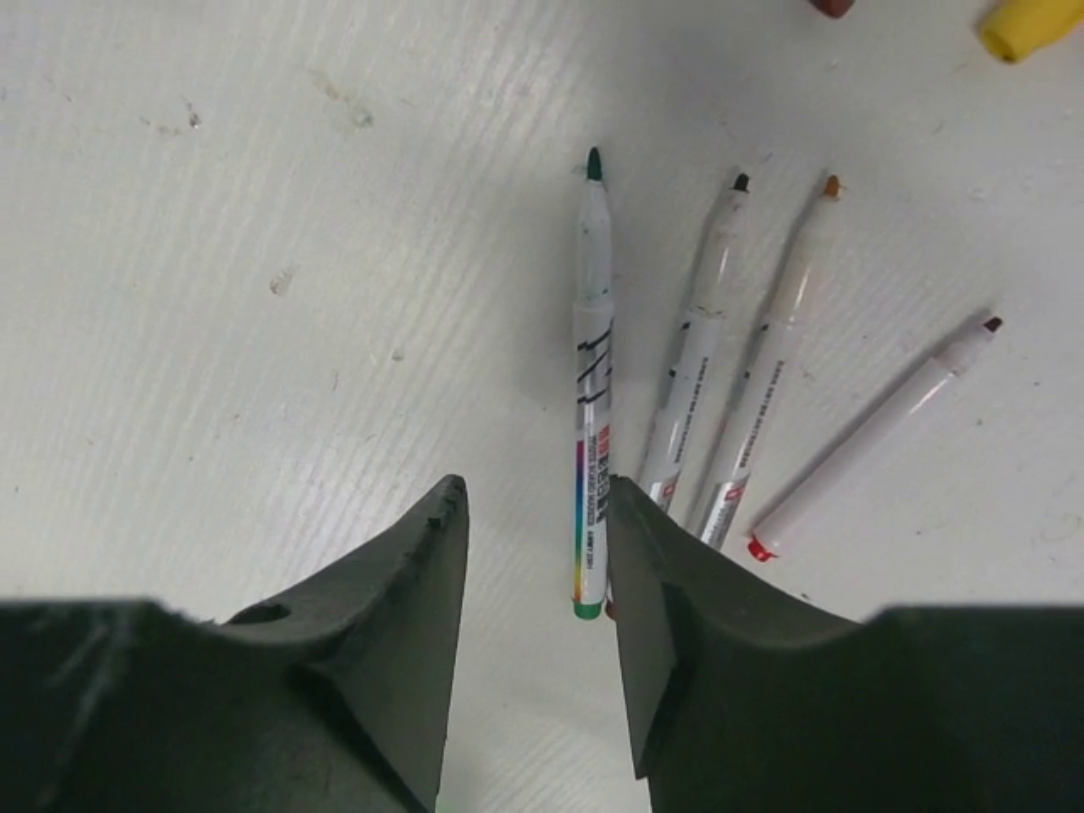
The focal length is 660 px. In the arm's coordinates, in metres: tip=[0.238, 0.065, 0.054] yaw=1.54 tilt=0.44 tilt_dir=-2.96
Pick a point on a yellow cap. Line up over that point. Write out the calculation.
Yellow cap: pixel (1006, 34)
Spot straight below the gripper: (553, 416)
Error right in the image ≈ 0.089 m
Error up in the image ≈ 0.092 m
Image right, in the arm's axes = (cos(yaw), sin(yaw)) = (cos(1.54), sin(1.54)) = (0.031, 1.000)
Image up, in the arm's axes = (-sin(yaw), cos(yaw)) = (-1.000, 0.031)
Move = error right × image right + error up × image up = 0.089 × (0.031, 1.000) + 0.092 × (-1.000, 0.031) = (-0.089, 0.092) m
Target = tip + move = (0.238, 0.065) + (-0.089, 0.092) = (0.149, 0.157) m
Length of the move = √((-0.089)² + 0.092²) = 0.128 m
Lined up to begin with (within 0.02 m)? 0.128 ≥ 0.02, so no
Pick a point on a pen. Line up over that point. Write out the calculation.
Pen: pixel (878, 436)
Spot straight below the gripper: (553, 416)
Error right in the image ≈ 0.085 m
Error up in the image ≈ 0.001 m
Image right, in the arm's axes = (cos(yaw), sin(yaw)) = (cos(1.54), sin(1.54)) = (0.031, 1.000)
Image up, in the arm's axes = (-sin(yaw), cos(yaw)) = (-1.000, 0.031)
Move = error right × image right + error up × image up = 0.085 × (0.031, 1.000) + 0.001 × (-1.000, 0.031) = (0.002, 0.085) m
Target = tip + move = (0.238, 0.065) + (0.002, 0.085) = (0.240, 0.150) m
Length of the move = √(0.002² + 0.085²) = 0.085 m
Lined up to begin with (within 0.02 m)? 0.085 ≥ 0.02, so no
